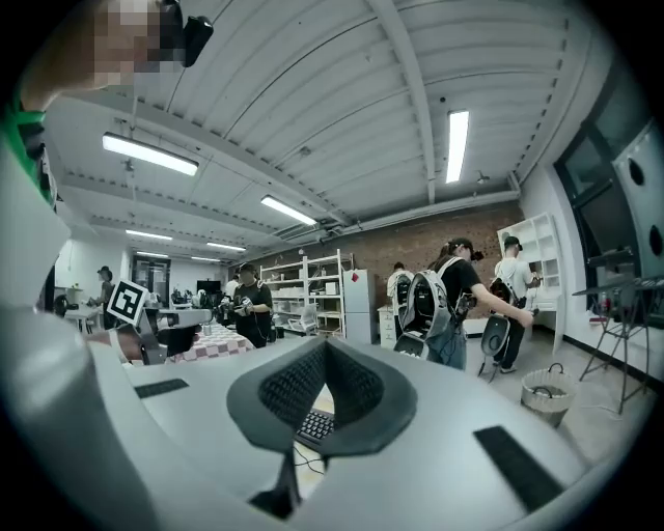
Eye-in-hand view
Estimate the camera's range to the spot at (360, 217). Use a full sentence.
The distance from the camera to the spot at (360, 217) is 383.9 cm.
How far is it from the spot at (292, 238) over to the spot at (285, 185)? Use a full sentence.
The segment joining the spot at (292, 238) and the spot at (285, 185) has a length of 216.3 cm.
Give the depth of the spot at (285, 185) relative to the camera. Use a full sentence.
The depth of the spot at (285, 185) is 217.0 cm.
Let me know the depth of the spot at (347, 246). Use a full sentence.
Seen from the camera, the spot at (347, 246) lies at a depth of 401.7 cm.
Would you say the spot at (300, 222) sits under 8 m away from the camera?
Yes.
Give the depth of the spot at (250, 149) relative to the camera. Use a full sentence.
The distance from the camera to the spot at (250, 149) is 162.6 cm.
